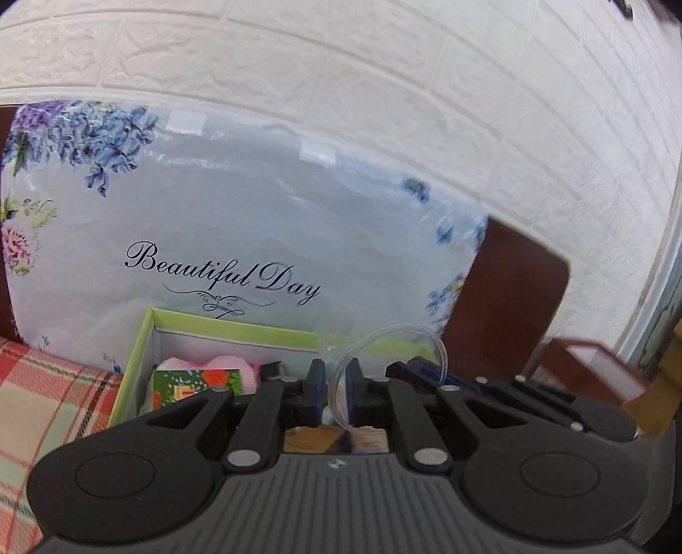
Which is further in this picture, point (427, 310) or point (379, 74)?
point (427, 310)

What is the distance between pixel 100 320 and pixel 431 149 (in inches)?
14.03

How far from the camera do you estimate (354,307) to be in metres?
0.297

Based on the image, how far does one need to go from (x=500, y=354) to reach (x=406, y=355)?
0.565 ft

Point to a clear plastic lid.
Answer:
(386, 341)

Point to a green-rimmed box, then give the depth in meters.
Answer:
[222, 328], 0.259 meters

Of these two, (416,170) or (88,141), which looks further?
(416,170)

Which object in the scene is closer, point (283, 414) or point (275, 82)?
point (283, 414)

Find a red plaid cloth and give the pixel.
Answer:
[47, 396]

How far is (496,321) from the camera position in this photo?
362mm

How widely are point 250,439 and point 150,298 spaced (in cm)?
23.0

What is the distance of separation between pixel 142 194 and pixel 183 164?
0.137 ft

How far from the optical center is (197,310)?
0.261m

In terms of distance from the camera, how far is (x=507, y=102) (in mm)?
264

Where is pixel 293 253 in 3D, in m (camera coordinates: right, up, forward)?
(-0.035, 0.029, 0.260)

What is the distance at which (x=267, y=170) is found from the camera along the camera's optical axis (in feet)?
0.744

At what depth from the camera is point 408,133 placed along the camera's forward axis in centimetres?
26.2

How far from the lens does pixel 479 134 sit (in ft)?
0.905

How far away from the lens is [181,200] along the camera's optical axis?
0.218 meters

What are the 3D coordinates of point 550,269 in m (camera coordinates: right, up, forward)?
(0.288, 0.025, 0.356)
